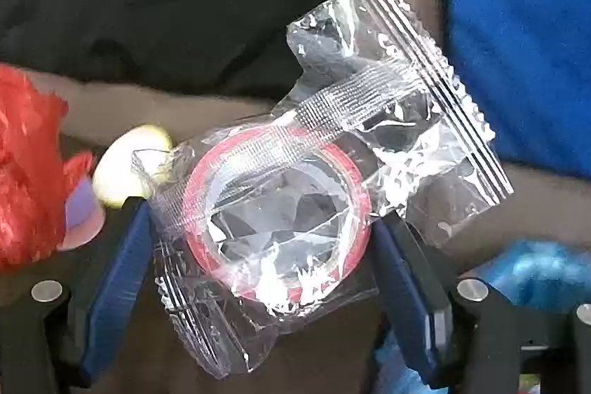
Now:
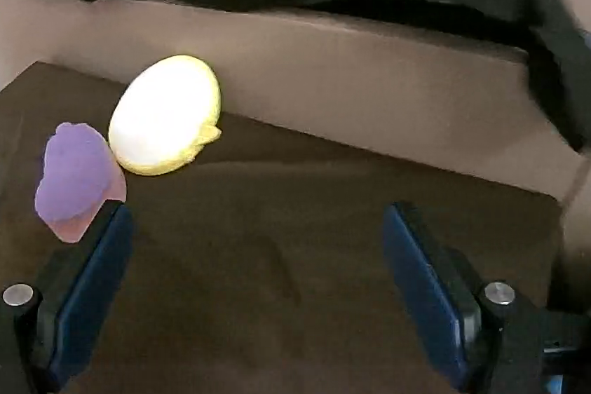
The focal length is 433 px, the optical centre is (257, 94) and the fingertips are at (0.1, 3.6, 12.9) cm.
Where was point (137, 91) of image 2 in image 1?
[116, 150]
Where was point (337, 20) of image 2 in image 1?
[242, 100]
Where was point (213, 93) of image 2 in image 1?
[167, 152]
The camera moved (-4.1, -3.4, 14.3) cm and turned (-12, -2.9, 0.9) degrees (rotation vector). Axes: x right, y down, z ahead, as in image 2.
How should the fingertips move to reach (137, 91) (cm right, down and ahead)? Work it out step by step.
Same point in image 1: (116, 150)
Lens distortion: too large to triangulate
Depth ≈ 36.6 cm
Right of the camera ≈ -10.4 cm
Down from the camera ≈ -0.2 cm
Offset = (right, down, depth) - fingertips = (-10.4, -0.2, 36.6) - (0.1, 3.6, 12.9) = (-10.5, -3.8, 23.7) cm
Would closing now pinch that exact spot? no
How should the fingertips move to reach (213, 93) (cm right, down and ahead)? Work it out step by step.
Same point in image 1: (167, 152)
Lens distortion: small
Without the rotation = (167, 152) rotated by (12, 2.9, -0.9) degrees = (190, 62)
Shift in y = 62 - 93 = -31 px
Pixels from centre = 62 - 94 = -32 px
Depth = (focal length * move down - pixels from centre * move ahead) / shift = (433 * (-3.4) - (-32) * 14.3) / (-31) = (-1472.2 - (-457.6)) / (-31) = -1014.6 / (-31) = 32.7 cm
Right of the camera = (x - centre x) * depth / focal length = (213 - 257) * 32.7 / 433 = -3.3 cm
Down from the camera = (y - centre y) * depth / focal length = (93 - 94) * 32.7 / 433 = -0.1 cm
Offset = (right, down, depth) - fingertips = (-3.3, -0.1, 32.7) - (0.1, 3.6, 12.9) = (-3.4, -3.7, 19.8) cm
Would closing now pinch that exact spot? no
